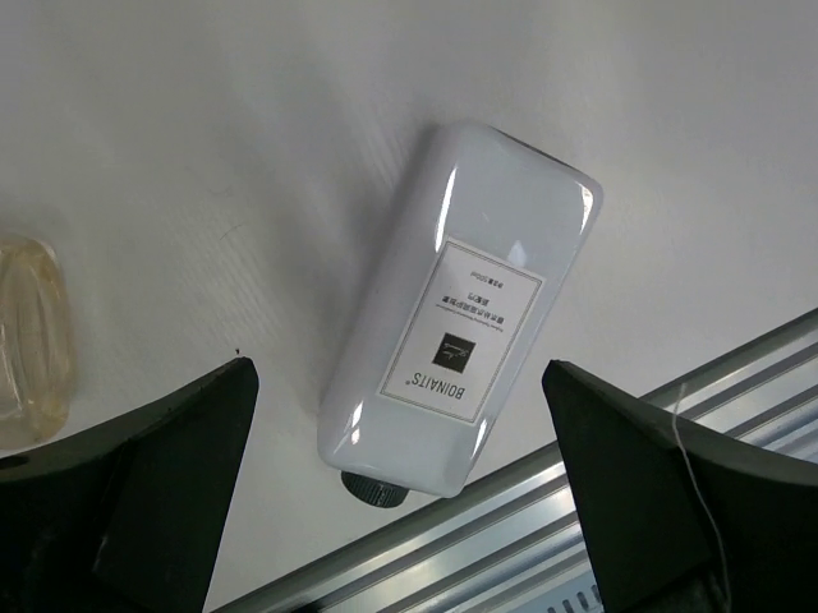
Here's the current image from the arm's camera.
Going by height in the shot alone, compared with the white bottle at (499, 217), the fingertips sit lower.
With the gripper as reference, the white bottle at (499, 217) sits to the right.
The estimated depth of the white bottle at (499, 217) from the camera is 205mm.
